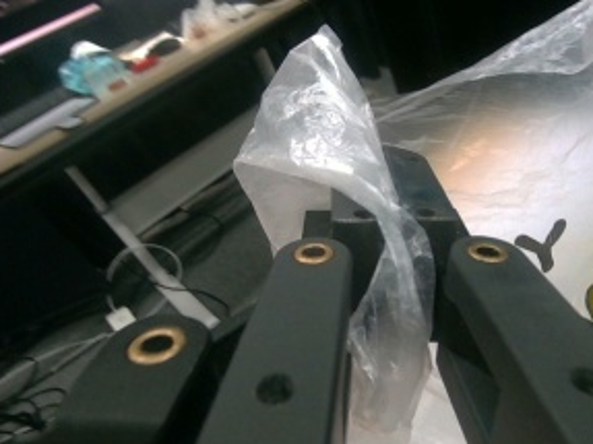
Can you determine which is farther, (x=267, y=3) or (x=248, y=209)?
(x=248, y=209)

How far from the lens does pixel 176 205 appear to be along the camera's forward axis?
5.411 feet

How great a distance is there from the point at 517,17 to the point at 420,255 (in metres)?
1.340

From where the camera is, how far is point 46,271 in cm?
158.2

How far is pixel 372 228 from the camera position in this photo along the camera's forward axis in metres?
0.092

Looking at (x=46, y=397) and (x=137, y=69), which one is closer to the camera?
(x=137, y=69)

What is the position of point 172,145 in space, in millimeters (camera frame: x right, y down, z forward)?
(-419, -263, 1597)

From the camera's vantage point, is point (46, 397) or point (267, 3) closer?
point (267, 3)

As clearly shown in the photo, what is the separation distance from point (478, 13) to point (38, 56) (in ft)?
4.111

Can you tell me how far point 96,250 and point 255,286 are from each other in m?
0.535

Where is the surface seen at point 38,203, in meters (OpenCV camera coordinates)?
(-0.765, -0.057, 1.438)

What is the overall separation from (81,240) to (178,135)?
0.463 meters

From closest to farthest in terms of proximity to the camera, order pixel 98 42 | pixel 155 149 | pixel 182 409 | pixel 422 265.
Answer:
pixel 182 409 < pixel 422 265 < pixel 98 42 < pixel 155 149

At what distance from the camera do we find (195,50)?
112.5 cm

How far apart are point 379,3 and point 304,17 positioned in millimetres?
267

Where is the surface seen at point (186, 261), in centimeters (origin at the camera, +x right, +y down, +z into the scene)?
(-41.0, 14.9, 177.6)

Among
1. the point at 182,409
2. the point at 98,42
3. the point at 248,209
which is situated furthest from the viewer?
the point at 248,209

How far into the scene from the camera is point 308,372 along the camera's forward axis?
0.055 m

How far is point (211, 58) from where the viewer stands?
1015 mm

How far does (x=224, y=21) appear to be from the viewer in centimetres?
121.5

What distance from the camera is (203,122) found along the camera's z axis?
1.637m

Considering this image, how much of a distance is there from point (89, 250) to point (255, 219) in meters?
0.584

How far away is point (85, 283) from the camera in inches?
64.23
